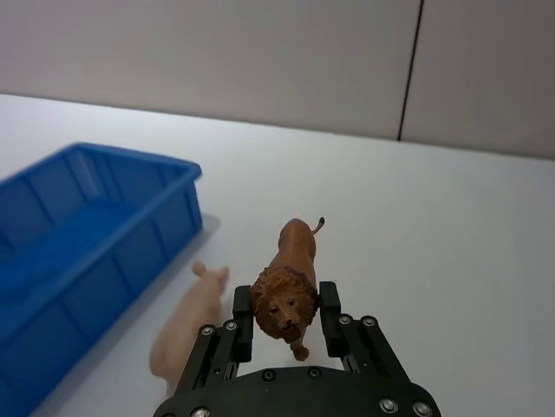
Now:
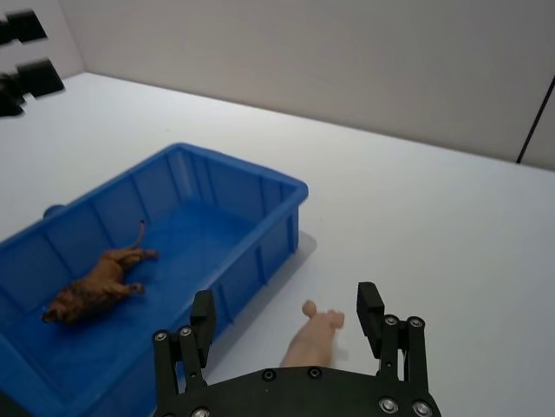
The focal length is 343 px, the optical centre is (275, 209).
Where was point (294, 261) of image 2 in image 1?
[199, 239]
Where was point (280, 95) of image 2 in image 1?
[188, 100]
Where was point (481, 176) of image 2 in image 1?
[366, 152]
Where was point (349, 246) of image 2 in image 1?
[251, 221]
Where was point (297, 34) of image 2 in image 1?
[194, 40]
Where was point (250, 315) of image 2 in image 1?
[155, 291]
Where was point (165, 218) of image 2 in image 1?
[70, 219]
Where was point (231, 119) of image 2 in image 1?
[141, 126]
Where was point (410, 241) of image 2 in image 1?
[305, 210]
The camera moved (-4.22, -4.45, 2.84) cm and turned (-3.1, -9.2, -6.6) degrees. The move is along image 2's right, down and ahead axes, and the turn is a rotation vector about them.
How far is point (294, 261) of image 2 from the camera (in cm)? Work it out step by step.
In image 1: (199, 239)
Lens distortion: small
With the camera's turn undone = (199, 239) rotated by (3.1, 9.2, 6.6) degrees = (253, 214)
Disparity in y = 214 - 261 = -47 px
Pixels from centre = 214 - 209 = 5 px
Depth = (focal length × move down - pixels from centre × move ahead) / disparity = (343 × (-4.45) - 5 × 2.84) / (-47) = (-1526.35 - 14.2) / (-47) = -1540.55 / (-47) = 32.8 cm
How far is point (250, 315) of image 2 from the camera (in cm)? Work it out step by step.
In image 1: (155, 291)
Lens distortion: small
With the camera's turn undone = (155, 291) rotated by (3.1, 9.2, 6.6) degrees = (208, 258)
Disparity in y = 258 - 315 = -57 px
Pixels from centre = 258 - 209 = 49 px
Depth = (focal length × move down - pixels from centre × move ahead) / disparity = (343 × (-4.45) - 49 × 2.84) / (-57) = (-1526.35 - 139.16) / (-57) = -1665.51 / (-57) = 29.2 cm
